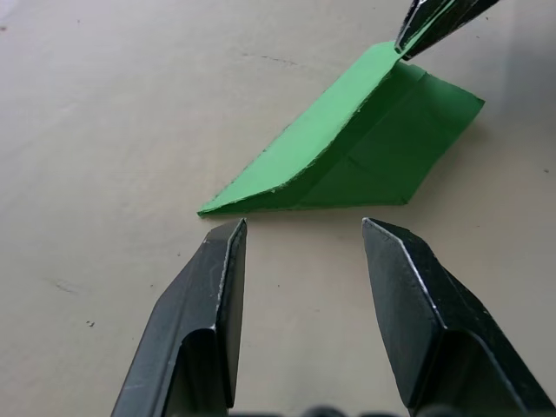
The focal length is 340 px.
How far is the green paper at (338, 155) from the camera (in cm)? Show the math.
Actual span ≈ 6.4 cm
Edge pixels: (301, 116), (384, 203)
Span in the image = √((384 − 301)² + (203 − 116)²) = 120 px
Distance = focal length × actual span / span in the image = 340 × 6.4 / 120 = 18.1 cm
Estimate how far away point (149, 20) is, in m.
0.21
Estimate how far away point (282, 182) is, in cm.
15.6
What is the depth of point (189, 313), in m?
0.06
